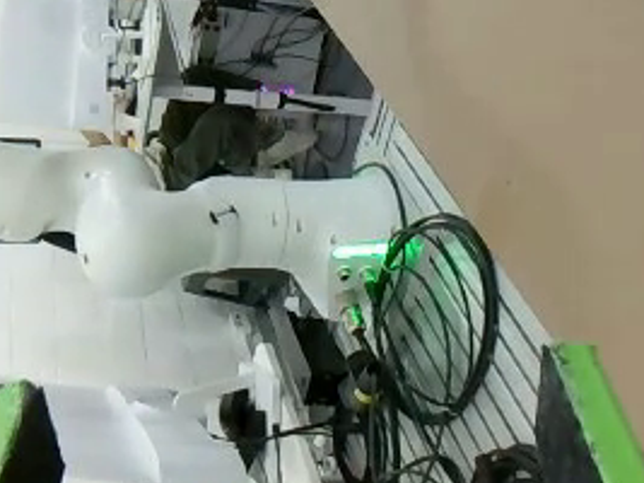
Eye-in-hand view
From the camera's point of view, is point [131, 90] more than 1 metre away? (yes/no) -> yes
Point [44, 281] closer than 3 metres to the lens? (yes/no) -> no
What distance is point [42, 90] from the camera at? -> 2.6 metres
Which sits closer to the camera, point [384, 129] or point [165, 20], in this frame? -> point [384, 129]
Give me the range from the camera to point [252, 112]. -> 3.1 metres
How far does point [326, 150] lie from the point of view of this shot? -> 3.2 metres
